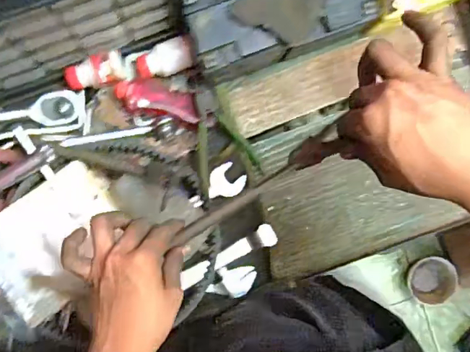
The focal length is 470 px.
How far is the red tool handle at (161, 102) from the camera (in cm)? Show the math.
Edge pixels: (113, 90), (196, 106)
Real size ≈ 11.1 cm
Size in the image = √((196 - 113)² + (106 - 90)²) = 85 px
Distance from the camera = focal length × real size / size in the image = 470 × 11.1 / 85 = 61.4 cm
